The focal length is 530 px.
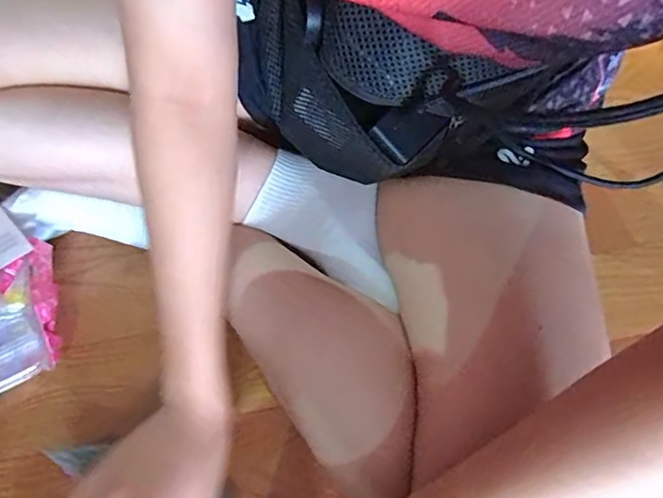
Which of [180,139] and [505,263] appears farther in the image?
[505,263]

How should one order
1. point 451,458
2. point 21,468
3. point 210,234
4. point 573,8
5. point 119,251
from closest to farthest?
point 573,8 < point 451,458 < point 210,234 < point 21,468 < point 119,251

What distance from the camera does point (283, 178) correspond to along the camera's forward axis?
1.428 ft

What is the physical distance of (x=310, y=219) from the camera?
1.427ft

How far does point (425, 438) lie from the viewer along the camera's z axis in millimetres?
309

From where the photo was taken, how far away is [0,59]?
0.336 m

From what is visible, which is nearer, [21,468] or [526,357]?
[526,357]

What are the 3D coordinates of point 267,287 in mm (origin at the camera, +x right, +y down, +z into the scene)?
(-52, 30, 408)

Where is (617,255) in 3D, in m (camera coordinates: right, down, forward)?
(0.265, 0.006, 0.517)

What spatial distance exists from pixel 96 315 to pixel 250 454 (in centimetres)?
18.3

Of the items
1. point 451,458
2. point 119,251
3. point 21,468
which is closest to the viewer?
point 451,458

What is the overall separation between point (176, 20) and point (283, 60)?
0.164 m

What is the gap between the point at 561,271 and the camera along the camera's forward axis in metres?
0.367

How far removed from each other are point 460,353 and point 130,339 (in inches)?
10.98

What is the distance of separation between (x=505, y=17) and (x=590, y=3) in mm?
31

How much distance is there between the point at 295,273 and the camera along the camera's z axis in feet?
1.364

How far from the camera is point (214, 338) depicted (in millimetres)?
348

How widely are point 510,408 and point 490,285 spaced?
0.078 m

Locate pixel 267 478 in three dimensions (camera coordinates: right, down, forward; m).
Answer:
(-0.049, 0.170, 0.391)

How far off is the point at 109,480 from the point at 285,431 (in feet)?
0.434

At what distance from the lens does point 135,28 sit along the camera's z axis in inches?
10.70

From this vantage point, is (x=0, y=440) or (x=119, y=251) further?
(x=119, y=251)

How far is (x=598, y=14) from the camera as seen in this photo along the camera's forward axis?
202 millimetres
